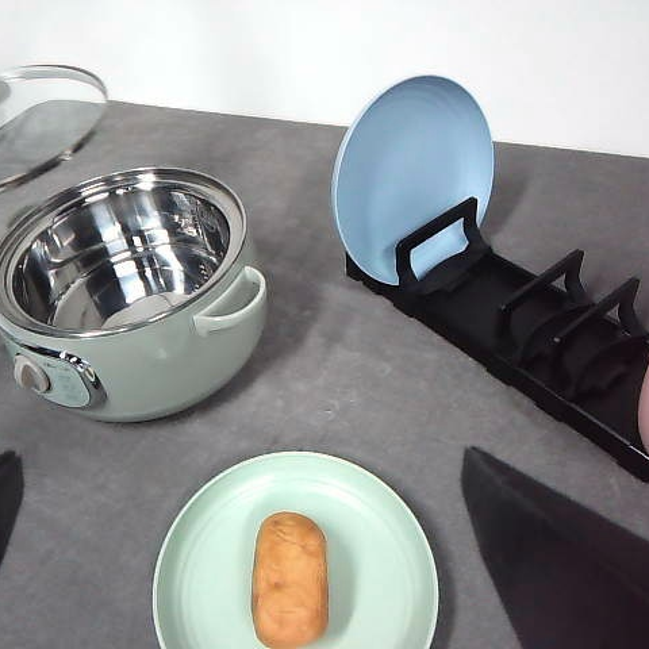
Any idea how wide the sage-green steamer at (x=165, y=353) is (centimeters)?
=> 22.1 cm.
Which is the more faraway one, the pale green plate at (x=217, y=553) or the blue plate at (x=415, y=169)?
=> The blue plate.
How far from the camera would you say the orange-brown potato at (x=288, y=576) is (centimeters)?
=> 40.5 cm.
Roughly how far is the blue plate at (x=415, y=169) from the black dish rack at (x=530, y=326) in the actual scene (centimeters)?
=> 19.0 cm.
